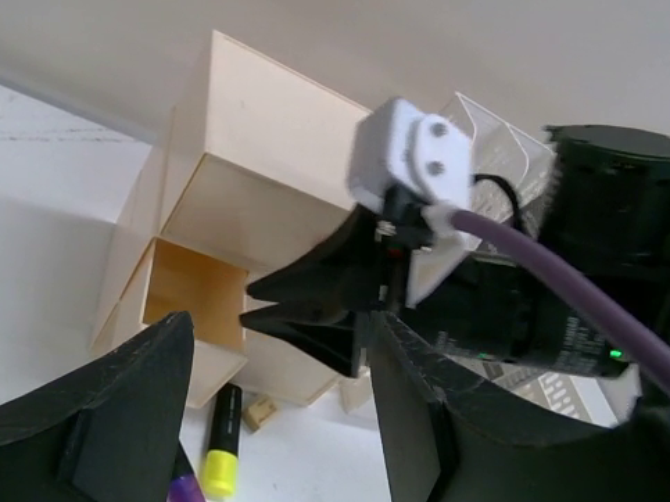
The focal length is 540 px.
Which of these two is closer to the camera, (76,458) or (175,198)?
(76,458)

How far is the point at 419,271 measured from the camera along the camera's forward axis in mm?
241

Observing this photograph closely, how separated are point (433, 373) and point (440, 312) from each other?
165 mm

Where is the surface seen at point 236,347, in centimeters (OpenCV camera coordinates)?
(-6.6, 6.4, 35.6)

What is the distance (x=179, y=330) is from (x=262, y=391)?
1.368ft

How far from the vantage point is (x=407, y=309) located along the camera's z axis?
25.4cm

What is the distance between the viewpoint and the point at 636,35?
0.710 meters

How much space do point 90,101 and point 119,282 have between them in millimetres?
340

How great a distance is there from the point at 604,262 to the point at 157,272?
0.298m

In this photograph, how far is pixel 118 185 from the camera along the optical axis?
604 millimetres

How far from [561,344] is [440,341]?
0.055m

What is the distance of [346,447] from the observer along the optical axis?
551 millimetres

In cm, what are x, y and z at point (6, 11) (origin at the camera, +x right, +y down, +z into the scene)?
(-36.0, -26.3, 57.1)

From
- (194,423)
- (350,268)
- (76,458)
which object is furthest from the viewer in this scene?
(194,423)

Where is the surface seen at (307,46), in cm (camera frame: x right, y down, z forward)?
(-3.4, -24.5, 65.4)

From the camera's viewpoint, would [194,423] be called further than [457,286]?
Yes

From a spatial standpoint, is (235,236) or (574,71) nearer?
(235,236)

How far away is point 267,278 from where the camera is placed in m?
0.331

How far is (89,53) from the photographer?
2.026ft

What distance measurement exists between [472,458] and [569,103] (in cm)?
80.2

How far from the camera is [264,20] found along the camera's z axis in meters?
0.623

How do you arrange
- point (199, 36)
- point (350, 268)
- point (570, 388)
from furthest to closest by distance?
1. point (570, 388)
2. point (199, 36)
3. point (350, 268)

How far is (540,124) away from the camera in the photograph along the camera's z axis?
0.786 metres
